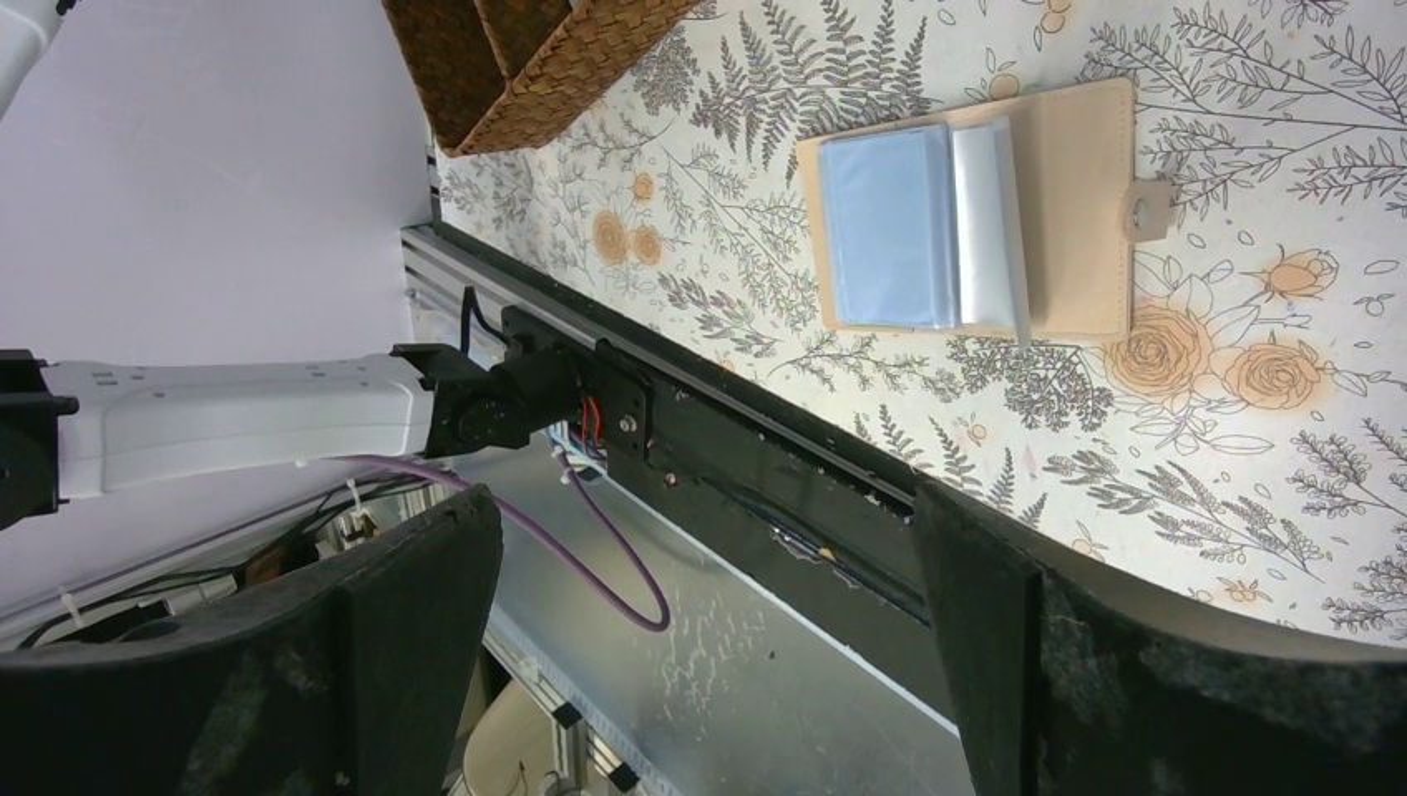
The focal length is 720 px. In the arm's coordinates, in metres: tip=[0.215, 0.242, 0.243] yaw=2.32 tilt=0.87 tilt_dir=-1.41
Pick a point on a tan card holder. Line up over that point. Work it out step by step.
Tan card holder: pixel (1097, 211)
Going straight down, the gripper lands at: (1098, 281)
Gap right in the picture ≈ -0.005 m
Gap up in the picture ≈ 0.028 m
Picture right, in the arm's axes = (cos(yaw), sin(yaw)) = (cos(2.32), sin(2.32)) = (-0.681, 0.732)
Picture up, in the arm's axes = (-sin(yaw), cos(yaw)) = (-0.732, -0.681)
Move = gap right × picture right + gap up × picture up = -0.005 × (-0.681, 0.732) + 0.028 × (-0.732, -0.681) = (-0.017, -0.023) m
Target = tip + move = (0.215, 0.242) + (-0.017, -0.023) = (0.198, 0.219) m
Length of the move = √((-0.017)² + (-0.023)²) = 0.029 m
Lined up to begin with (within 0.02 m)? 0.029 ≥ 0.02, so no
